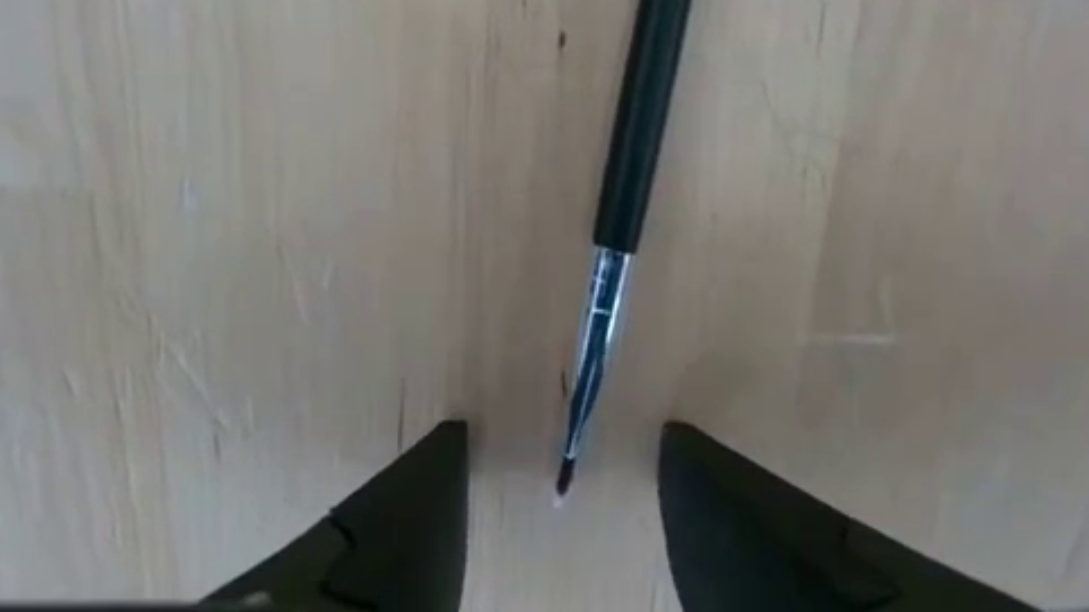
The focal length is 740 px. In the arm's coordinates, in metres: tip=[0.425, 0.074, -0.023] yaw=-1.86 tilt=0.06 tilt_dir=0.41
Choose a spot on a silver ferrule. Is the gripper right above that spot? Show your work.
Silver ferrule: pixel (599, 333)
Where the gripper would land: (573, 457)
Error right in the picture ≈ 0.001 m
Error up in the picture ≈ 0.023 m
Picture right, in the arm's axes = (cos(yaw), sin(yaw)) = (cos(-1.86), sin(-1.86)) = (-0.285, -0.958)
Picture up, in the arm's axes = (-sin(yaw), cos(yaw)) = (0.958, -0.285)
Move = error right × picture right + error up × picture up = 0.001 × (-0.285, -0.958) + 0.023 × (0.958, -0.285) = (0.022, -0.008) m
Target = tip + move = (0.425, 0.074) + (0.022, -0.008) = (0.447, 0.066) m
Distance to move = √(0.022² + (-0.008)²) = 0.023 m
Lined up (within 0.02 m)? 0.023 ≥ 0.02, so no
